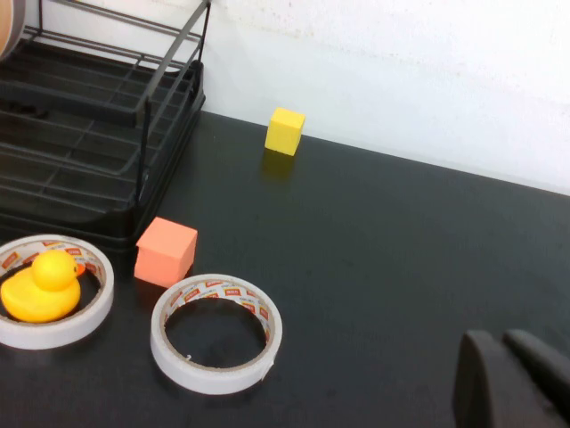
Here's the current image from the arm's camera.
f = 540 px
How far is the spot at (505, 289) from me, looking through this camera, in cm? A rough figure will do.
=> Maybe 53 cm.
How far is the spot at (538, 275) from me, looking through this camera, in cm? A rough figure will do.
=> Maybe 56 cm.
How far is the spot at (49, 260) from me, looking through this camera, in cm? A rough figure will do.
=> Maybe 38 cm.
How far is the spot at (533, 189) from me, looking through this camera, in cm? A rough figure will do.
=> Maybe 68 cm.
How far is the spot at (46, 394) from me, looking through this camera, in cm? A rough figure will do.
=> Maybe 35 cm.
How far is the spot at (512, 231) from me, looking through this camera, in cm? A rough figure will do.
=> Maybe 61 cm.
